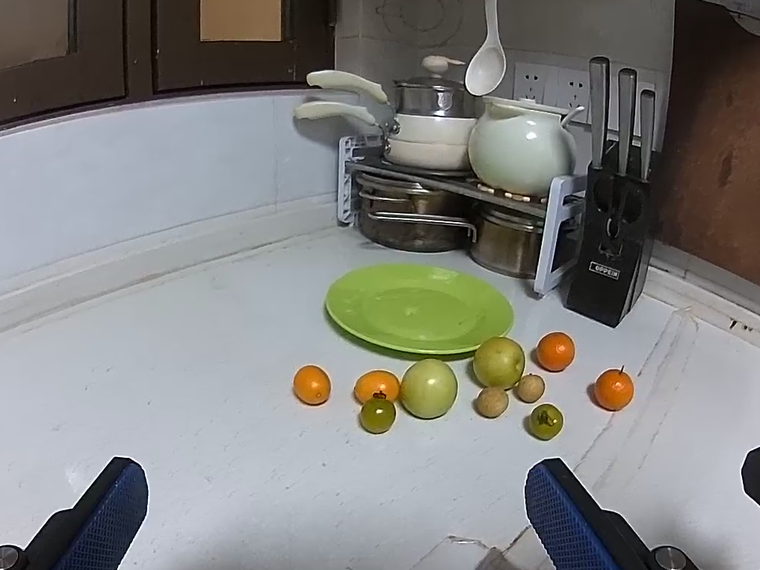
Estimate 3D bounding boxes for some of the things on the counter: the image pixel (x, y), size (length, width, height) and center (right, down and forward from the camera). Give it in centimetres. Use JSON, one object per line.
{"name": "green round fruit", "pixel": [377, 414], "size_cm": [2.4, 1.8, 2.4], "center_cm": [-0.1, 10.8, 35.9]}

